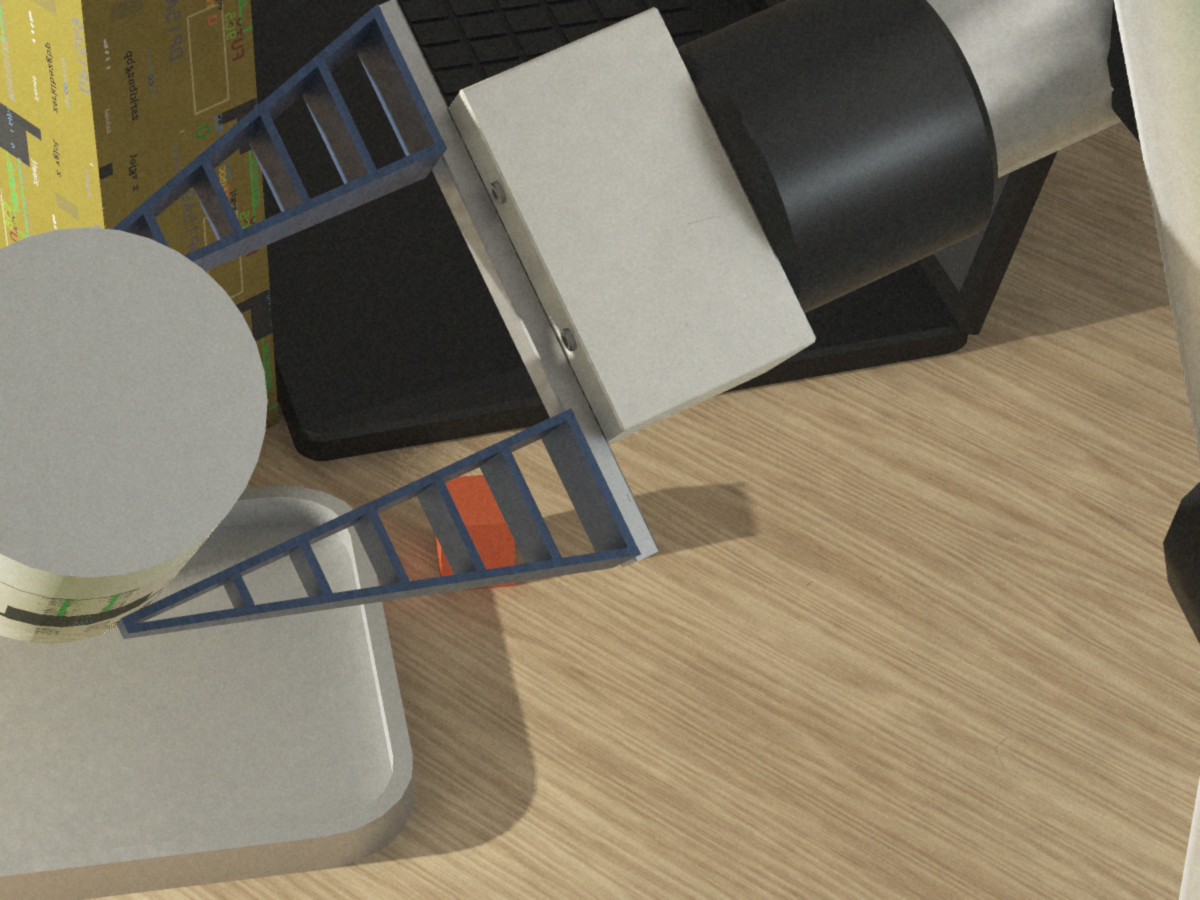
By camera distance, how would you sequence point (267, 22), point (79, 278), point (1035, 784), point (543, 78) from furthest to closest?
1. point (267, 22)
2. point (1035, 784)
3. point (543, 78)
4. point (79, 278)

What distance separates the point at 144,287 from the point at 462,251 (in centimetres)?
61.4

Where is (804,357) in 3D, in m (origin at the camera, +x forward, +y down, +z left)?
(1.111, -0.032, -0.071)

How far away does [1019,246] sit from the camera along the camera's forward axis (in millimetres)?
1185

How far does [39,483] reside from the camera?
0.538 m

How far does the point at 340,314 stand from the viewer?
112.6cm

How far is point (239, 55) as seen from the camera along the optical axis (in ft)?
3.284

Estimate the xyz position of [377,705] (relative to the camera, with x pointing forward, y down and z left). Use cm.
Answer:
(97.9, 7.8, 6.8)

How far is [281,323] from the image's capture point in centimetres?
112.2

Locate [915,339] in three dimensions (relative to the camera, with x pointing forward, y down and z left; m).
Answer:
(1.120, -0.039, -0.110)

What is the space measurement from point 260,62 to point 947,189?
62.5 centimetres

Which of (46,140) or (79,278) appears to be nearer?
(79,278)

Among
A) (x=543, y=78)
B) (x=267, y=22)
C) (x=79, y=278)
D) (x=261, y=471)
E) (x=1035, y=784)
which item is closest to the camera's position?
(x=79, y=278)

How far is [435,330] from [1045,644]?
249 mm

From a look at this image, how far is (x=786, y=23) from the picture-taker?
68.0 cm

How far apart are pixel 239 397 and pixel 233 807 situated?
41.5 centimetres

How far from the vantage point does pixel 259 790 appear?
0.949 metres

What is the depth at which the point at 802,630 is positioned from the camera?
3.323 ft

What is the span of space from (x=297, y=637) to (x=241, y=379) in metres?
0.463

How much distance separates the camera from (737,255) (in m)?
0.670

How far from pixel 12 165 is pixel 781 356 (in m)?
0.426

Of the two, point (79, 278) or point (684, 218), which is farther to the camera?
point (684, 218)

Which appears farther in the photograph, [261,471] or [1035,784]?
[261,471]
